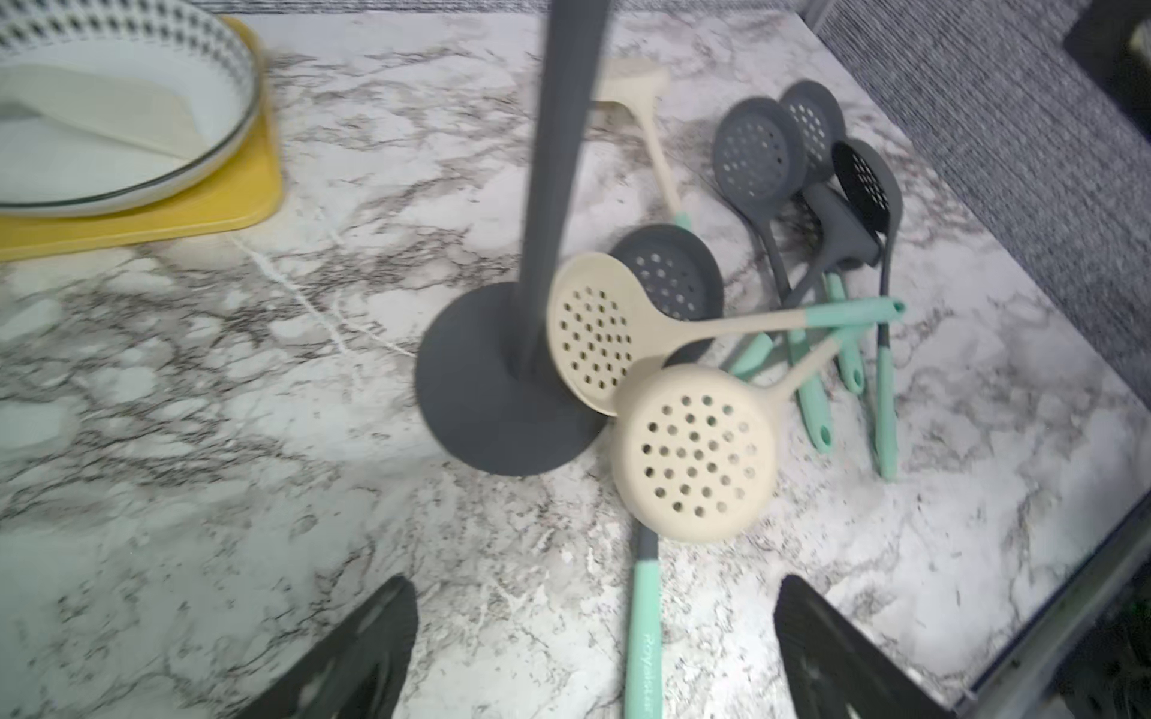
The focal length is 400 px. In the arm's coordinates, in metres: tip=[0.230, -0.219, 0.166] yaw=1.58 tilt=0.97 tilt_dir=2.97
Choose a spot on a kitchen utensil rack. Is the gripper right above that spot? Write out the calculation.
Kitchen utensil rack: at (473, 399)
Going straight down, the gripper lands at: (520, 589)
Error right in the picture ≈ -0.038 m
Error up in the picture ≈ 0.104 m
Picture right, in the arm's axes = (cos(yaw), sin(yaw)) = (cos(1.58), sin(1.58)) = (-0.009, 1.000)
Picture up, in the arm's axes = (-sin(yaw), cos(yaw)) = (-1.000, -0.009)
Move = error right × picture right + error up × picture up = -0.038 × (-0.009, 1.000) + 0.104 × (-1.000, -0.009) = (-0.104, -0.039) m
Target = tip + move = (0.230, -0.219) + (-0.104, -0.039) = (0.126, -0.258) m
Length of the move = √((-0.104)² + (-0.039)²) = 0.111 m
Lined up (within 0.02 m)? 0.111 ≥ 0.02, so no
